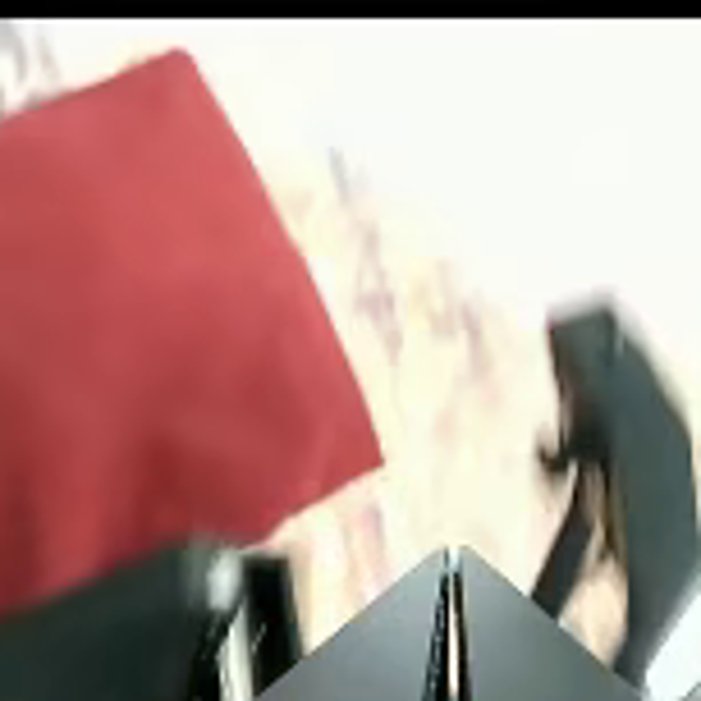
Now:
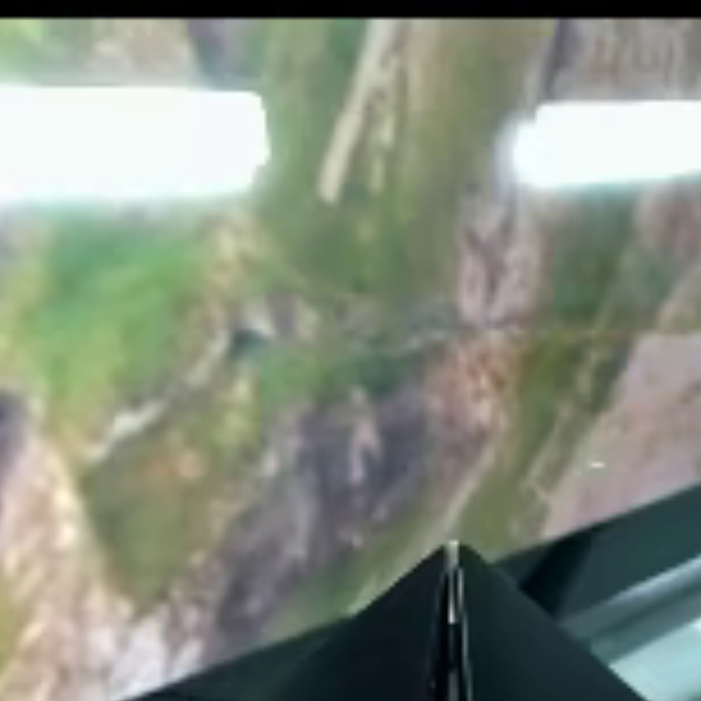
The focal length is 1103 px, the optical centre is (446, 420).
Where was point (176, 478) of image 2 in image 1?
out of view
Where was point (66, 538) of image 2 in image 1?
out of view
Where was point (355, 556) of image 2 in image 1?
out of view
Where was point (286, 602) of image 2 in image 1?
out of view
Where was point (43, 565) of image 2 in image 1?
out of view
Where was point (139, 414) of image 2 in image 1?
out of view
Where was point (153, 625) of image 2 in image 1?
out of view
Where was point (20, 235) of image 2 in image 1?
out of view
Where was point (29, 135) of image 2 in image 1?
out of view
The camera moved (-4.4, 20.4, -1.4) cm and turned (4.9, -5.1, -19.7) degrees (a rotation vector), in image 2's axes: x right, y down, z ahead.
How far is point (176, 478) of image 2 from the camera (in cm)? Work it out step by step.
In image 1: out of view, so can't triangulate
Depth by eye ≈ 40.1 cm
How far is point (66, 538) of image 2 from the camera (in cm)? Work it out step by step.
In image 1: out of view, so can't triangulate
Depth by eye ≈ 37.1 cm
